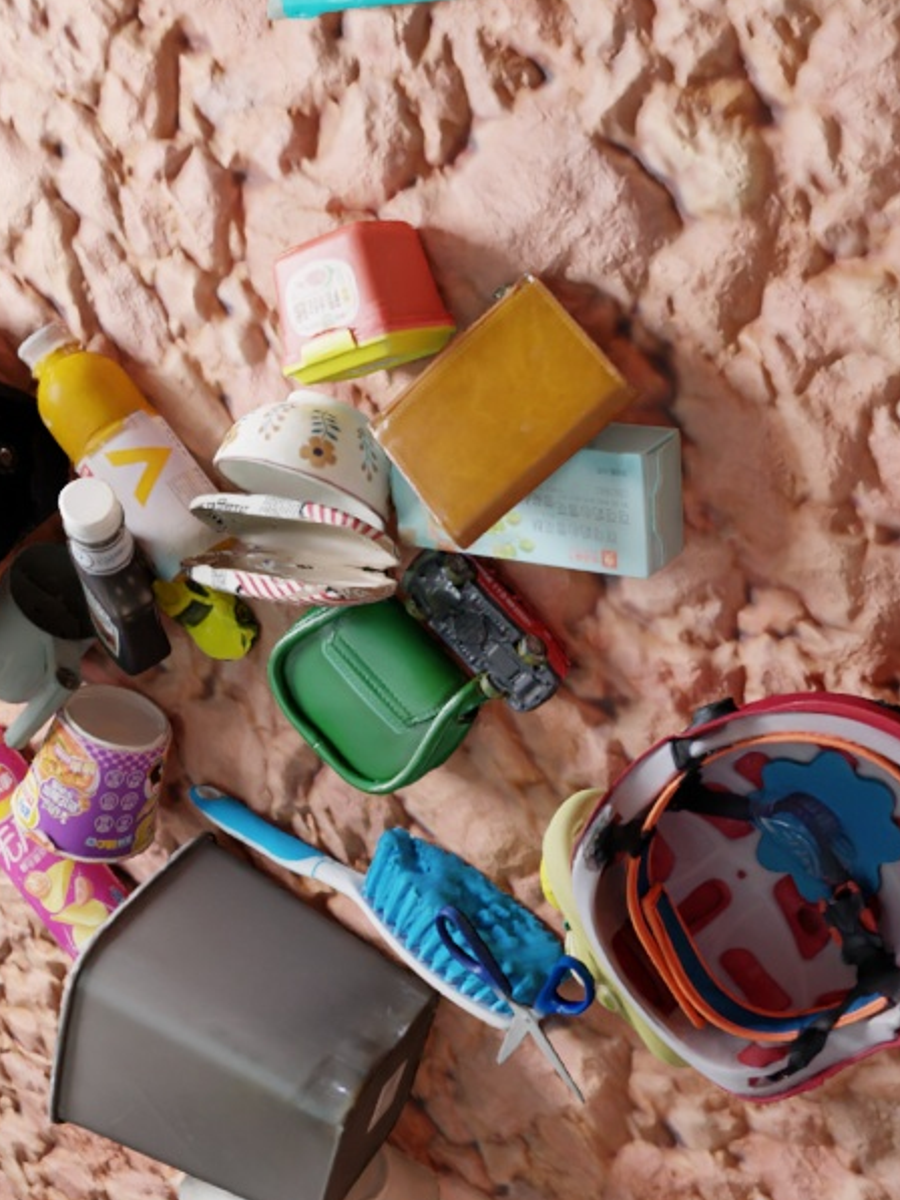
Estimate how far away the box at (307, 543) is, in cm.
114.7
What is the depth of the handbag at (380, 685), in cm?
119.2
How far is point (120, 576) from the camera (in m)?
1.201
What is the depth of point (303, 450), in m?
1.105
